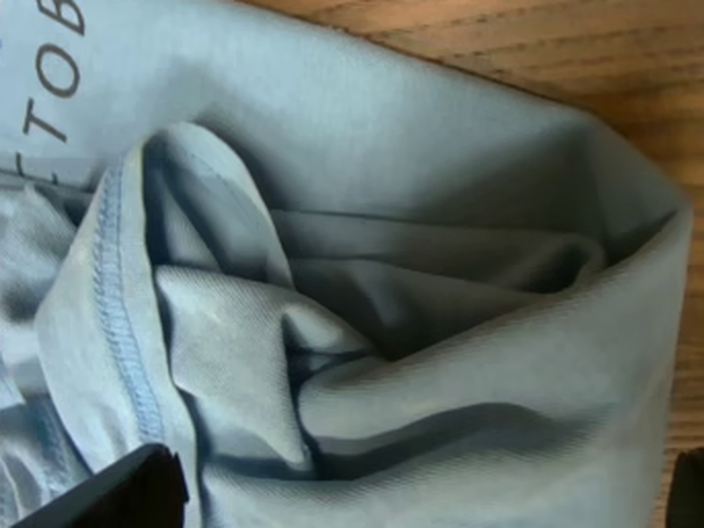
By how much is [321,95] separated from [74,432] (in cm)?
10.7

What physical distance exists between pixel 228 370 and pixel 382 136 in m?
0.070

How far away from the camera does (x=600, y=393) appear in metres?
0.137

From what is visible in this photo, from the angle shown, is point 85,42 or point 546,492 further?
point 85,42

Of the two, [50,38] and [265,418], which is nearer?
[265,418]

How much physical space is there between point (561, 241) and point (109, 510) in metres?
0.118

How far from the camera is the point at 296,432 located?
0.528 feet

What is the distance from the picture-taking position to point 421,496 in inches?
5.95

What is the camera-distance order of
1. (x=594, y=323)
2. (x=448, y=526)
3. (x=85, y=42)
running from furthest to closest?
(x=85, y=42) → (x=448, y=526) → (x=594, y=323)

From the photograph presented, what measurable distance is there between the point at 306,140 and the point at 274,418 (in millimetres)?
72

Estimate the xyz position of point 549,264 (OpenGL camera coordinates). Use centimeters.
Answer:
(4.9, 0.0, -16.1)

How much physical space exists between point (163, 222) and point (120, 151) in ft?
0.151

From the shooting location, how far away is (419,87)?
16.6 centimetres

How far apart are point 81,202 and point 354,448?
0.106m

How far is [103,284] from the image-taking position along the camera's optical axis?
16.2 cm

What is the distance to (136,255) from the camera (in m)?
0.160

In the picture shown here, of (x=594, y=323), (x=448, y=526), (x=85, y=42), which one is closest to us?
(x=594, y=323)

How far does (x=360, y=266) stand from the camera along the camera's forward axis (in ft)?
0.581

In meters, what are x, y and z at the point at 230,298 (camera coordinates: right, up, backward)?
(-0.027, -0.008, -0.159)

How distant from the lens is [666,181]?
139mm

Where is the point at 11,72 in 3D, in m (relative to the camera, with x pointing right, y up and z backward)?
(-0.098, 0.056, -0.201)

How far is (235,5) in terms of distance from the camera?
0.176 meters

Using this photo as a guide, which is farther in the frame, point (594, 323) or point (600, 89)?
point (600, 89)
